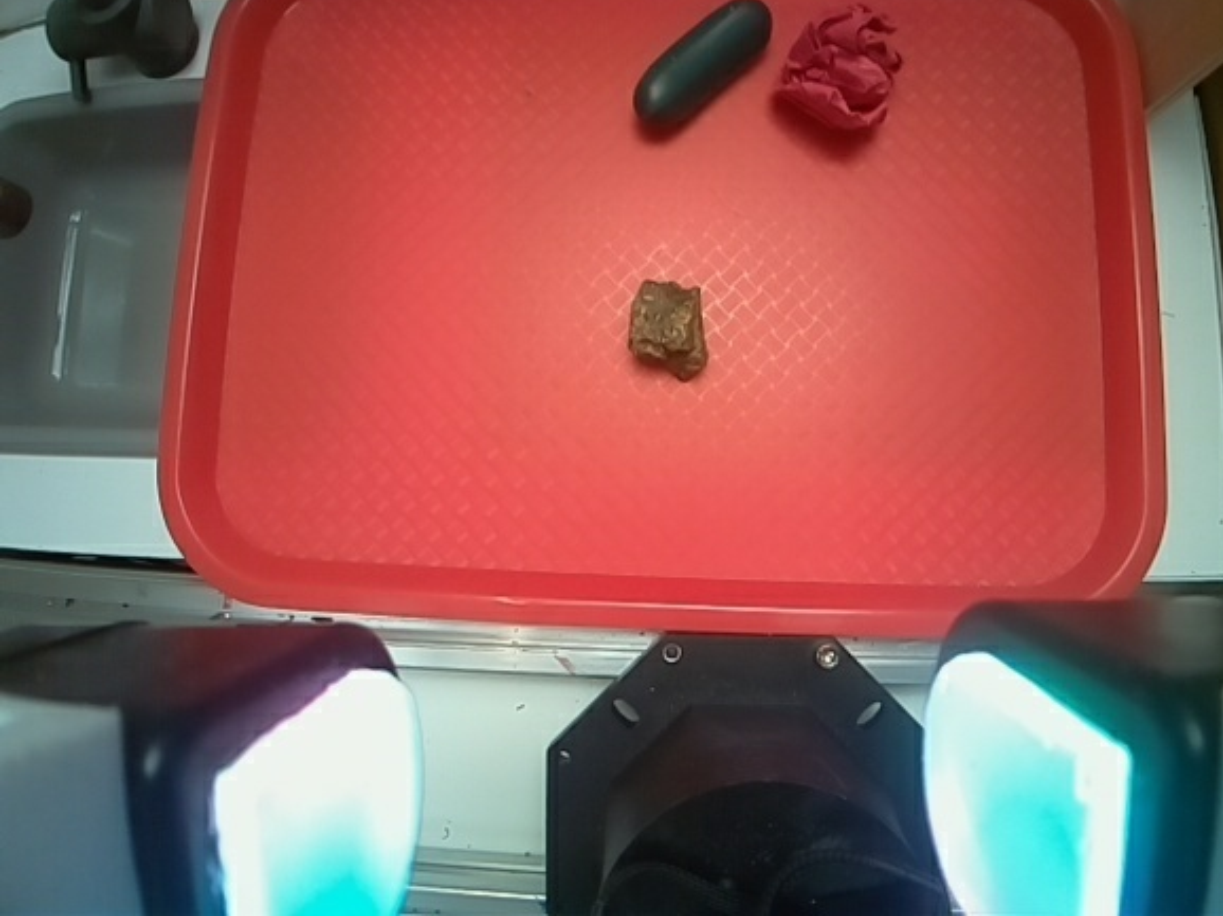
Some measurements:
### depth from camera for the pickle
Estimated at 0.295 m.

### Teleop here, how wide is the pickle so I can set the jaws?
The pickle: about 0.028 m.

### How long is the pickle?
Approximately 0.074 m.

